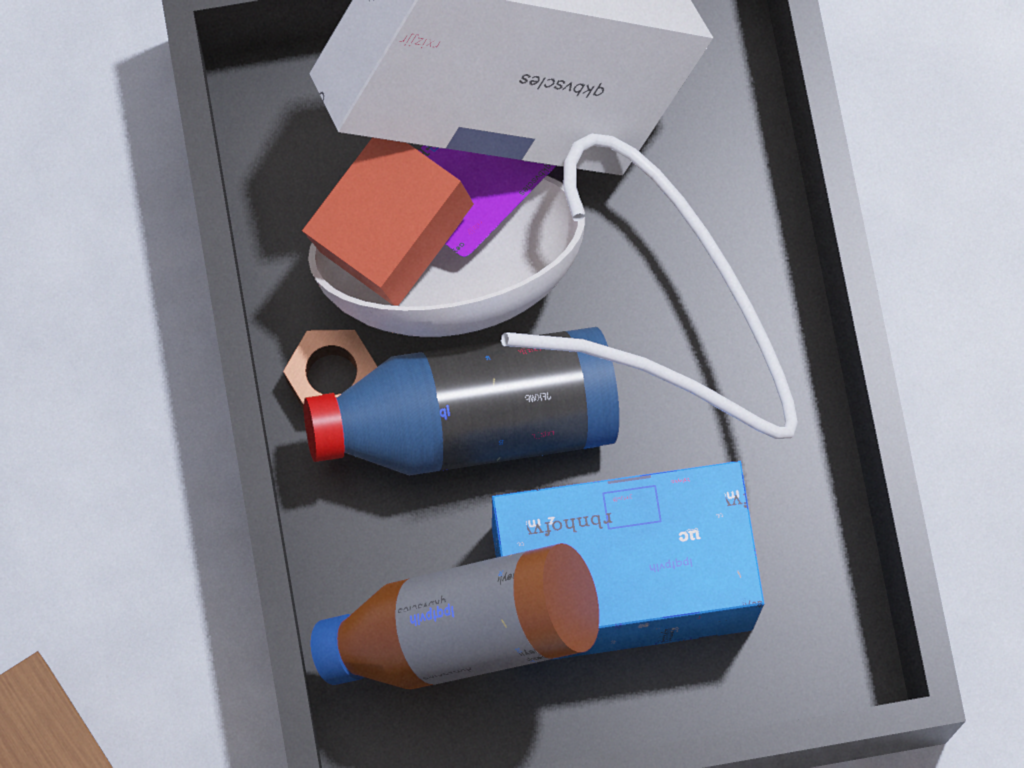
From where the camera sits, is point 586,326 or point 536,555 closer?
point 536,555

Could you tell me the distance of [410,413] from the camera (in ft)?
5.701

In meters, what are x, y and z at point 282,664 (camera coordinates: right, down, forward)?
(-0.102, 0.125, 1.707)

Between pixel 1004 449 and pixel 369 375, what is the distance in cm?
30.4

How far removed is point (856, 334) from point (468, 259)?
19.3 cm

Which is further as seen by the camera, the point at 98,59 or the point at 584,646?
the point at 98,59

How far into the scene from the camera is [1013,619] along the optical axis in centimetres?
179.0

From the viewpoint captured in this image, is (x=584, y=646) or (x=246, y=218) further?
(x=246, y=218)

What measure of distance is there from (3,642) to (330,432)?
187 millimetres

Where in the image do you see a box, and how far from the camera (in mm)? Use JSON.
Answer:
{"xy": [649, 550], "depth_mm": 1718}

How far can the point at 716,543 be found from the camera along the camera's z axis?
1.719 meters

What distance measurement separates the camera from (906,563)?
172.0 centimetres

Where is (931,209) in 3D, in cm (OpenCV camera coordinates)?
(20.1, -8.4, 183.5)

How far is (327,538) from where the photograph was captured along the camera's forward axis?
1.793m

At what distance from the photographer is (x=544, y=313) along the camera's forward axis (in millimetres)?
1818

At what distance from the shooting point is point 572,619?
1.666 meters

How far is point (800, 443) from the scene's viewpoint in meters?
1.805

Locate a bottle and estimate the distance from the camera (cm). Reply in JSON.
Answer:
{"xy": [470, 407], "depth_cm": 174.3}

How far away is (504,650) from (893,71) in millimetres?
374
